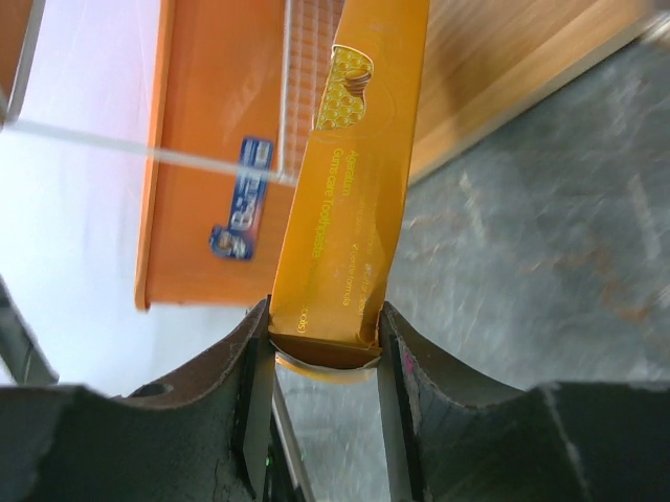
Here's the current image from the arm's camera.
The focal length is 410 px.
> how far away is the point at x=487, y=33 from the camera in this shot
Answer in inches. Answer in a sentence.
The point at x=487, y=33 is at a depth of 8.0 in.
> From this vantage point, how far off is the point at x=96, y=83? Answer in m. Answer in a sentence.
The point at x=96, y=83 has a depth from the camera of 0.537 m.
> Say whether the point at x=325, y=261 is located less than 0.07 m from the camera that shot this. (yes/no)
No
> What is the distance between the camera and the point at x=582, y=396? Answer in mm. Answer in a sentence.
The distance between the lens and the point at x=582, y=396 is 34 mm.
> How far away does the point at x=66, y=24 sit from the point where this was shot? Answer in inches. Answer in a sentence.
The z-distance from the camera to the point at x=66, y=24 is 19.8 in.
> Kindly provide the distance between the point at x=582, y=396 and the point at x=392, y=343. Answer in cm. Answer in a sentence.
The real-world distance between the point at x=582, y=396 and the point at x=392, y=343 is approximately 7.0 cm.
